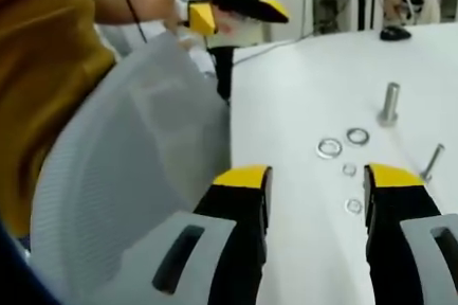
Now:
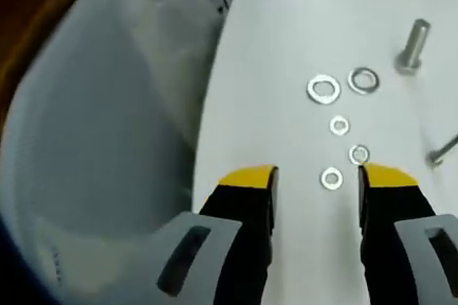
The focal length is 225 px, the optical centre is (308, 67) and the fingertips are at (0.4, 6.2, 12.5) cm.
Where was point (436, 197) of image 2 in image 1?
[435, 201]
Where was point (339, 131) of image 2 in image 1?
[346, 175]
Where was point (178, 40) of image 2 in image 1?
[185, 123]
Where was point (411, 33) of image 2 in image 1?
[386, 94]
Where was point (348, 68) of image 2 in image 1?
[343, 129]
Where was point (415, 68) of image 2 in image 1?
[394, 120]
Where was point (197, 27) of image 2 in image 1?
[201, 110]
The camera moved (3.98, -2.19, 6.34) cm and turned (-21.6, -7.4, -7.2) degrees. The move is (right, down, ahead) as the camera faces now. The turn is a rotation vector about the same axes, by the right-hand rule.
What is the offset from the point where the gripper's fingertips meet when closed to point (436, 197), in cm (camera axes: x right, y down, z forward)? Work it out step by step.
Match in image 1: (435, 201)
Lens distortion: too large to triangulate
Depth ≈ 14.9 cm
Right of the camera ≈ 11.2 cm
Down from the camera ≈ 11.4 cm
From the fingertips = (right, down, depth) - fingertips = (11.2, 11.4, 14.9) - (0.4, 6.2, 12.5) = (10.8, 5.2, 2.4) cm
Between the fingers? no
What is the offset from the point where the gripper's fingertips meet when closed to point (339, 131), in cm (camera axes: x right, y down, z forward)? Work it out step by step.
Match in image 1: (346, 175)
Lens distortion: too large to triangulate
Depth ≈ 19.9 cm
Right of the camera ≈ 2.8 cm
Down from the camera ≈ 5.9 cm
From the fingertips = (right, down, depth) - fingertips = (2.8, 5.9, 19.9) - (0.4, 6.2, 12.5) = (2.4, -0.3, 7.4) cm
Between the fingers? no
